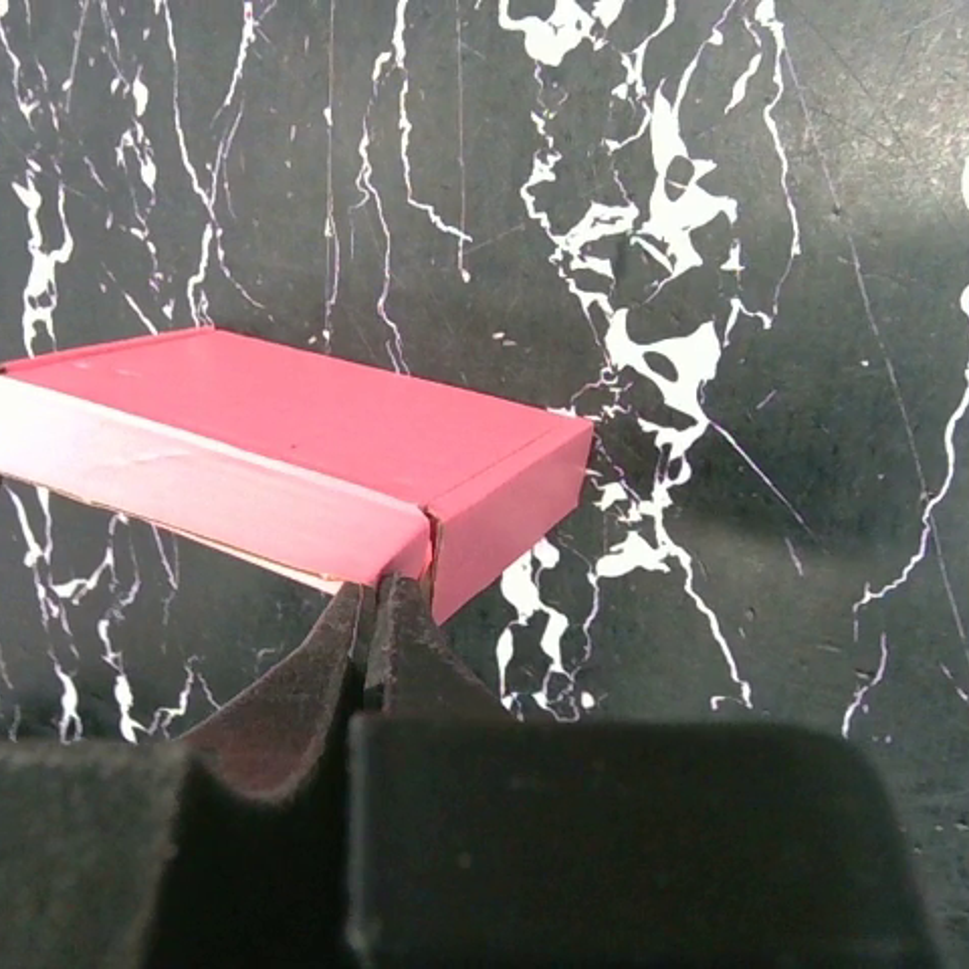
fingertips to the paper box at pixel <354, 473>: 3.1 cm
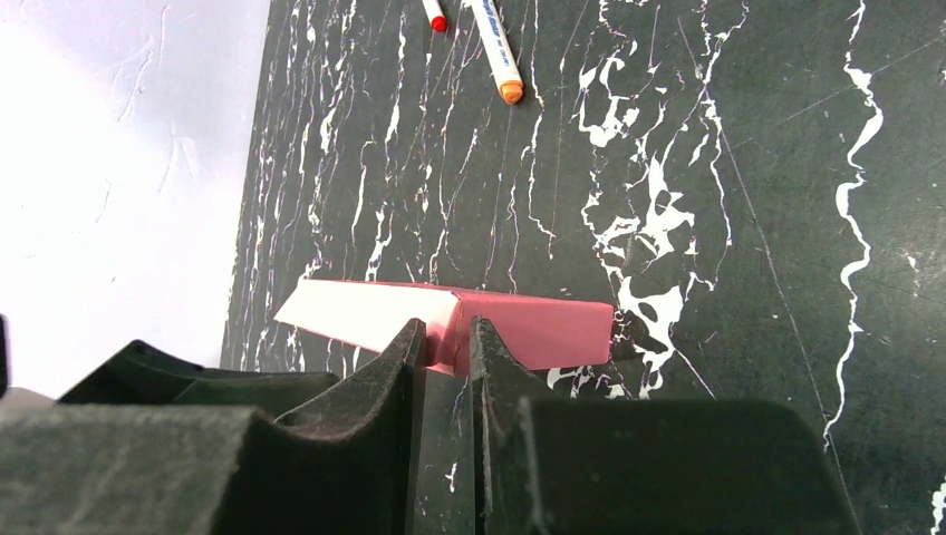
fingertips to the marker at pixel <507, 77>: 15.8 cm
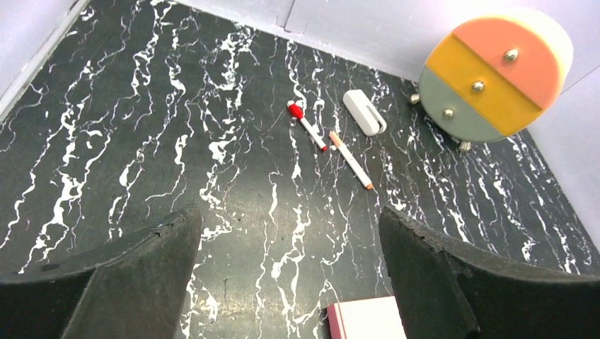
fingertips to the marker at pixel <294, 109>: 42.0 cm
